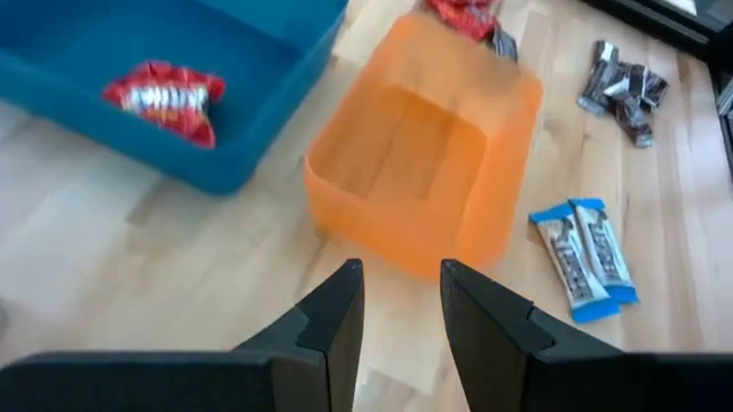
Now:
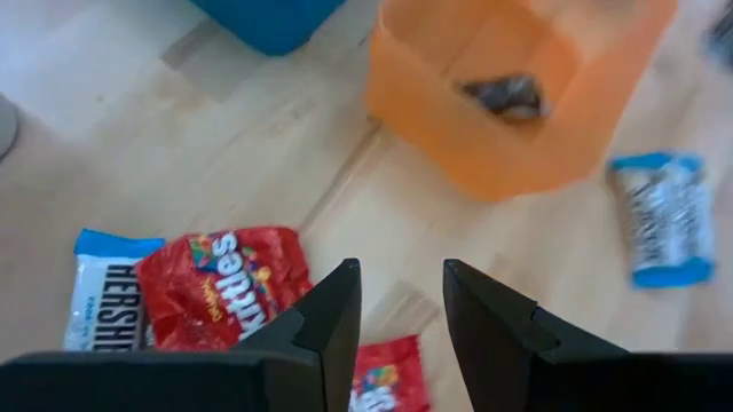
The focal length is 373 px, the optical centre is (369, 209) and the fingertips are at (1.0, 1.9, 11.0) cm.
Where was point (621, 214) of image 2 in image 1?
[551, 260]
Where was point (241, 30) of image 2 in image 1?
[195, 179]
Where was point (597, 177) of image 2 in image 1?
[522, 232]
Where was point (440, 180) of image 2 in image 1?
[390, 268]
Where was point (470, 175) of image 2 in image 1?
[413, 262]
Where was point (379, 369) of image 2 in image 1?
out of view
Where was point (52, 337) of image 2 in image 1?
out of view
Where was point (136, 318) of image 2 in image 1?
out of view
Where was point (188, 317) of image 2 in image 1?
out of view
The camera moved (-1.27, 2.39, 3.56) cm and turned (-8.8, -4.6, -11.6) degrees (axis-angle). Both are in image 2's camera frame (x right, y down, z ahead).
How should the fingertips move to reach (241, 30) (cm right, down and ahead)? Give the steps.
Match in image 1: (195, 179)
Lens distortion: small
Corrected for the turn = (195, 179) rotated by (8.8, 4.6, 11.6) degrees = (241, 91)
Parallax in y = 91 - 30 = 61 px
Pixels from centre = 91 - 209 = -118 px
Depth = (focal length × move down - pixels from centre × move ahead) / parallax = (373 × 2.39 - (-118) × 3.56) / 61 = (891.47 - (-420.08)) / 61 = 1311.55 / 61 = 21.5 cm
Right of the camera ≈ -7.5 cm
Down from the camera ≈ -10.5 cm
Offset = (right, down, depth) - fingertips = (-7.5, -10.5, 21.5) - (1.0, 1.9, 11.0) = (-8.5, -12.4, 10.5) cm
Between the fingers? no
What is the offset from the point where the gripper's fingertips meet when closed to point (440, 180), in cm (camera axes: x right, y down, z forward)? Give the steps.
Match in image 1: (390, 268)
Lens distortion: small
Corrected for the turn = (390, 268) rotated by (8.8, 4.6, 11.6) degrees = (413, 217)
Parallax in y = 217 - 180 = 37 px
Pixels from centre = 217 - 209 = 8 px
Depth = (focal length × move down - pixels from centre × move ahead) / parallax = (373 × 2.39 - 8 × 3.56) / 37 = (891.47 - 28.48) / 37 = 862.99 / 37 = 23.3 cm
Right of the camera = (x - centre x) × depth / focal length = (440 - 369) × 23.3 / 373 = 4.4 cm
Down from the camera = (y - centre y) × depth / focal length = (180 - 209) × 23.3 / 373 = -1.8 cm
Offset = (right, down, depth) - fingertips = (4.4, -1.8, 23.3) - (1.0, 1.9, 11.0) = (3.4, -3.7, 12.3) cm
Between the fingers? no
